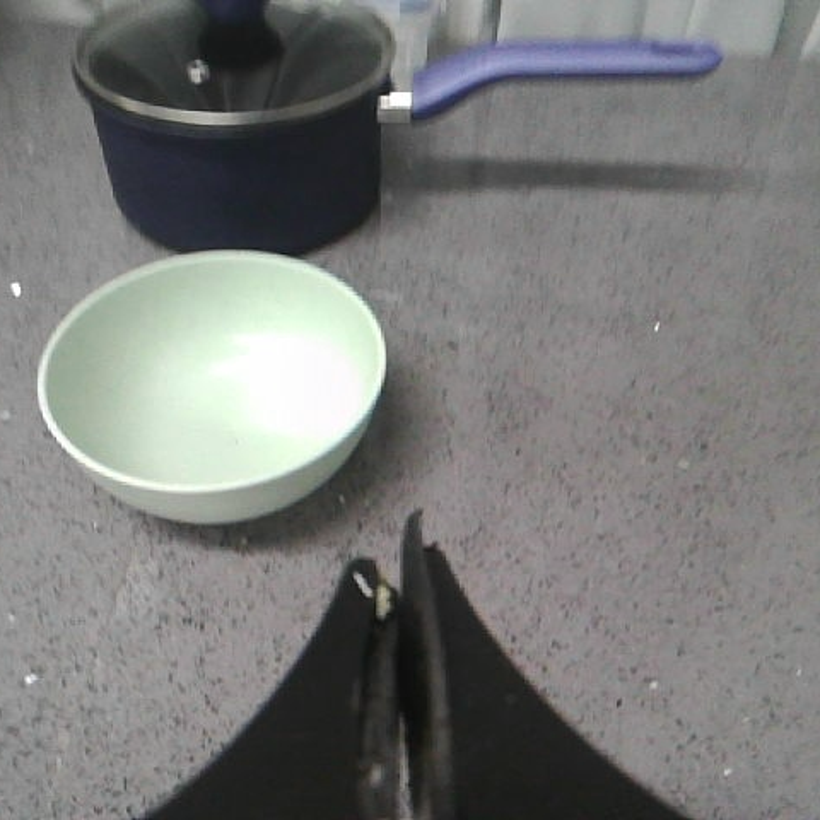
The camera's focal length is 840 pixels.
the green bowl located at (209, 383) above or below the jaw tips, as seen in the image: above
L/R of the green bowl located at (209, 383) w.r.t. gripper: left
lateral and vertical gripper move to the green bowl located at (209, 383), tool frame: left by 8.5 centimetres, then down by 6.4 centimetres
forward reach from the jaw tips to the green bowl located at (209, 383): 27.0 centimetres
